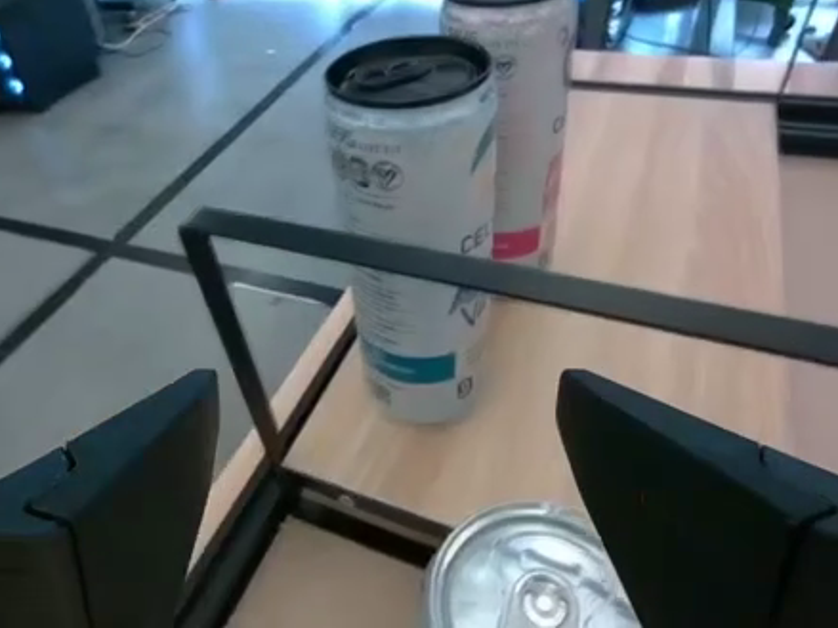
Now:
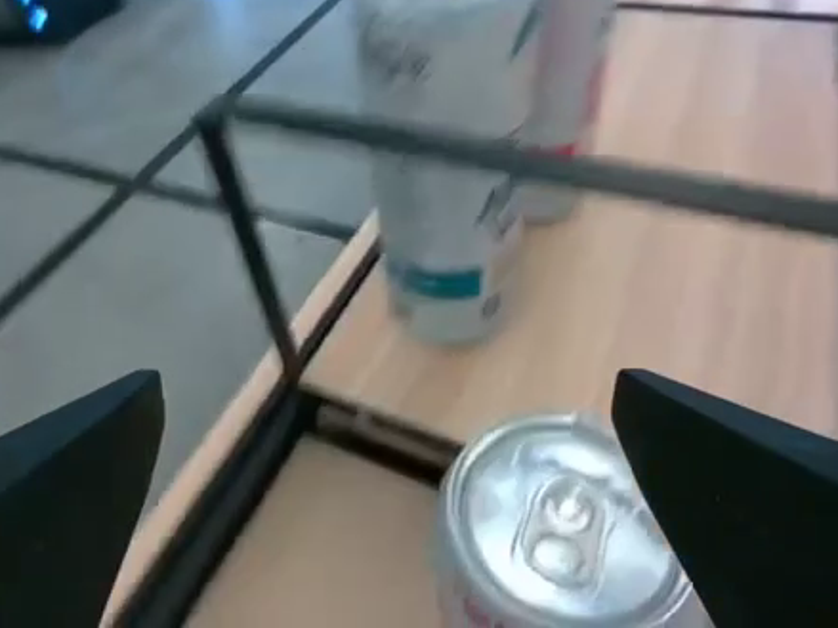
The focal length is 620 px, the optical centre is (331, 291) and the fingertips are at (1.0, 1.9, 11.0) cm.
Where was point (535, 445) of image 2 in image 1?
[513, 538]
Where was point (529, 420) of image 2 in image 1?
[506, 513]
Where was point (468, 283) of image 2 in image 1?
[443, 368]
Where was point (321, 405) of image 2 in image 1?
[304, 488]
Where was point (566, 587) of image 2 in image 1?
out of view
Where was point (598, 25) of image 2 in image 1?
[553, 126]
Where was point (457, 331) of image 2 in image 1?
[433, 413]
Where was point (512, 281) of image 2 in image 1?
[485, 361]
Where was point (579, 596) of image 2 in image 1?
out of view
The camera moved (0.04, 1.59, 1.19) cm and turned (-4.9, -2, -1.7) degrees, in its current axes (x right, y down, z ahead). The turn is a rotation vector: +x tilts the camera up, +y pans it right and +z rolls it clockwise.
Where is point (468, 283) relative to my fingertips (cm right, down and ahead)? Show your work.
Same point in image 1: (443, 368)
Lens distortion: small
Without the rotation = (443, 368) rotated by (4.9, 2, 1.7) degrees = (463, 319)
Shift in y = 319 − 283 = 36 px
Pixels from centre = 319 − 291 = 28 px
Depth = (focal length × move down − pixels from centre × move ahead) / shift = (620 × 1.59 − 28 × 1.19) / 36 = (985.8 − 33.32) / 36 = 952.48 / 36 = 26.5 cm
Right of the camera = (x − centre x) × depth / focal length = (468 − 331) × 26.5 / 620 = 5.9 cm
Down from the camera = (y − centre y) × depth / focal length = (283 − 291) × 26.5 / 620 = -0.3 cm
From the fingertips = (right, down, depth) − fingertips = (5.9, -0.3, 26.5) − (1.0, 1.9, 11.0) = (4.9, -2.2, 15.5) cm
Between the fingers? no
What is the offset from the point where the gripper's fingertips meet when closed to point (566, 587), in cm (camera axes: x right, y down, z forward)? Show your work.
Same point in image 1: out of view, so can't triangulate
Depth by eye ≈ 14.7 cm
Right of the camera = (x − centre x) × depth / focal length = (566 − 331) × 14.7 / 620 = 5.6 cm
Down from the camera = (y − centre y) × depth / focal length = (587 − 291) × 14.7 / 620 = 7.0 cm
From the fingertips = (right, down, depth) − fingertips = (5.6, 7.0, 14.7) − (1.0, 1.9, 11.0) = (4.6, 5.1, 3.7) cm
Between the fingers? no
